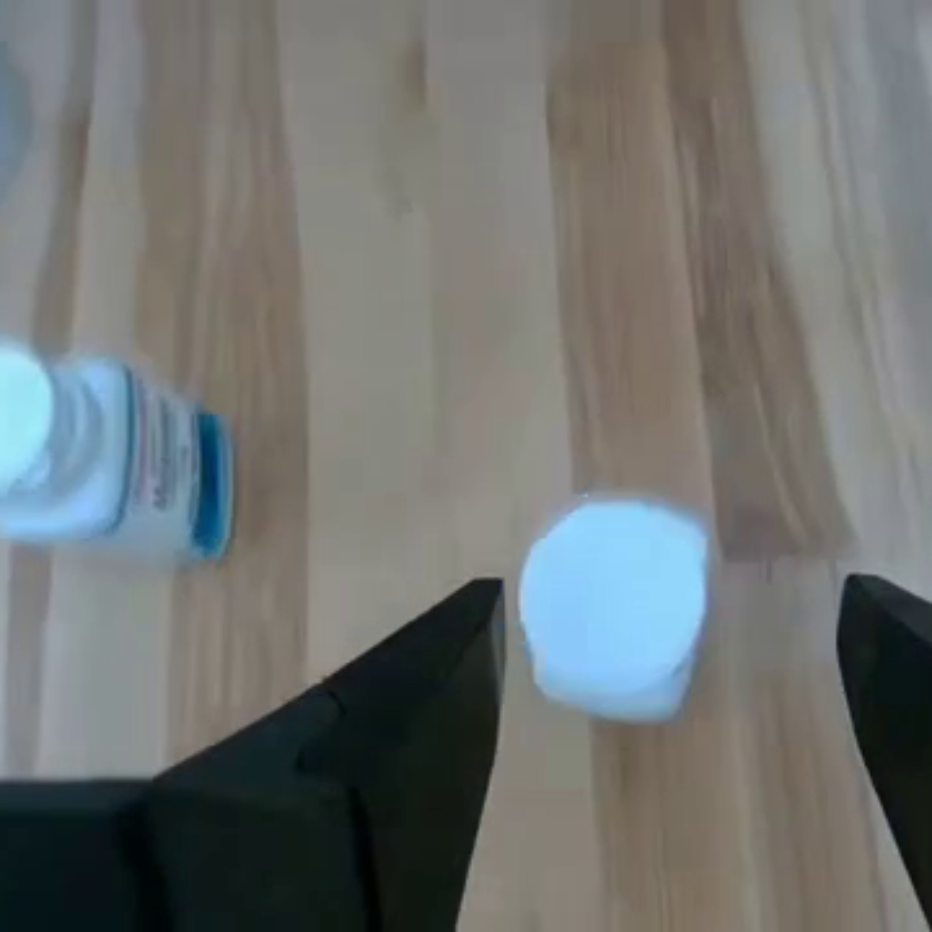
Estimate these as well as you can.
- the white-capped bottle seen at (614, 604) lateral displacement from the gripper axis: left 0.7 centimetres
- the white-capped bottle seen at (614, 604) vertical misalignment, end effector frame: down 2.7 centimetres
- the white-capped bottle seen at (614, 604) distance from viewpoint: 16.7 centimetres
